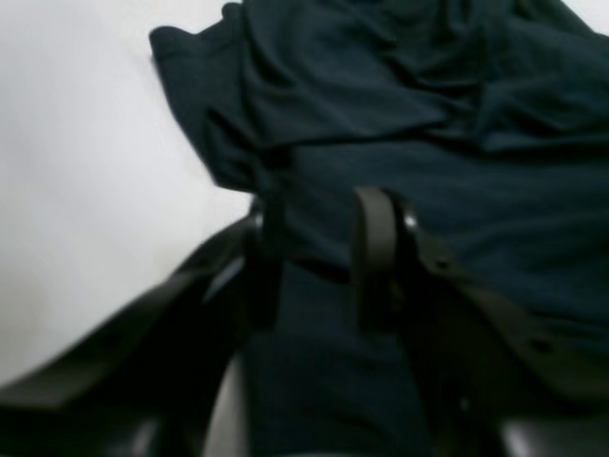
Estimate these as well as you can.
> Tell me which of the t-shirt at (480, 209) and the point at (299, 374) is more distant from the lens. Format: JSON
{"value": "t-shirt at (480, 209)"}
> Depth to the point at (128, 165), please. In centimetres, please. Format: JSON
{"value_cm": 20.8}
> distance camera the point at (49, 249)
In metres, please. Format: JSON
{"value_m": 0.187}
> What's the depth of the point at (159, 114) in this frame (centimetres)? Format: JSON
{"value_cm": 22.2}
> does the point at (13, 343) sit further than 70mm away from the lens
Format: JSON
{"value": true}
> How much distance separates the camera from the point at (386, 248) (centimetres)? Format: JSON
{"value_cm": 9.3}
